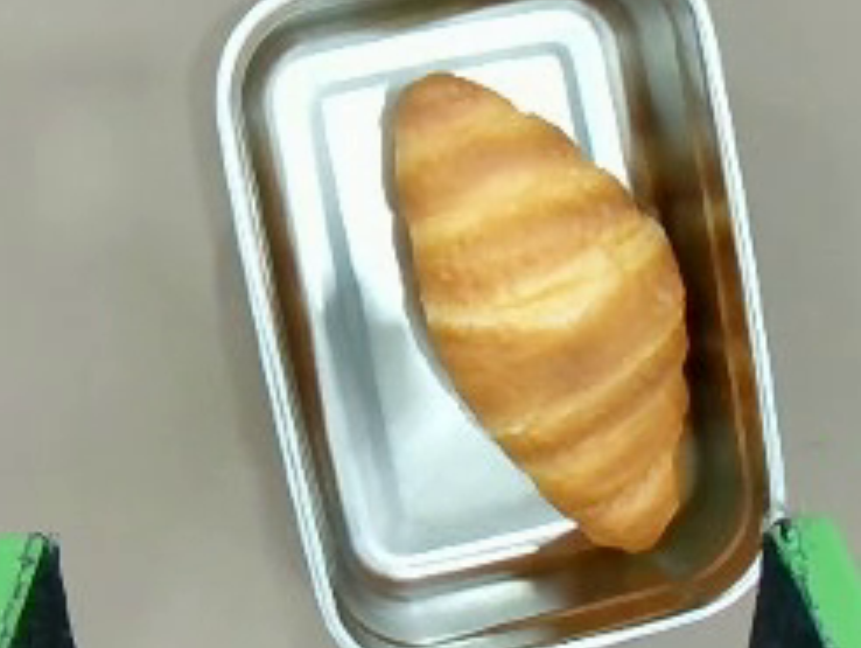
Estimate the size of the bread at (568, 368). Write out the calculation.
Actual size ≈ 12.9 cm
Endpoints: (502, 101), (613, 546)
Size in pixels = √((613 - 502)² + (546 - 101)²) = 459 px
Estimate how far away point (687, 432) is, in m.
0.348
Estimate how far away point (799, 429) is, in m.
0.382
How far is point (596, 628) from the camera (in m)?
0.341
